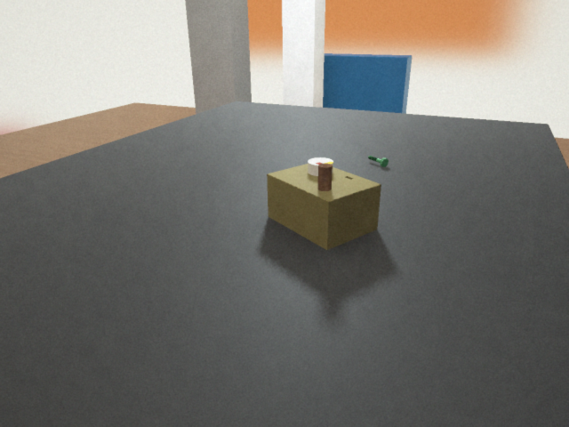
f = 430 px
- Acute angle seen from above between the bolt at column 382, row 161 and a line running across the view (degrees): 58
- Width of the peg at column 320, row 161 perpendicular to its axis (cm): 2.9
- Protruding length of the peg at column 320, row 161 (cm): 1.3
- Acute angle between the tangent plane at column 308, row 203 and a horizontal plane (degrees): 90
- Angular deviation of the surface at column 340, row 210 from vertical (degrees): 0
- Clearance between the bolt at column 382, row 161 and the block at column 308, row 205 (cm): 17.0
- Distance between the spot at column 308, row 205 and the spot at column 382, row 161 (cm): 26.9
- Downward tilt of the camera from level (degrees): 25
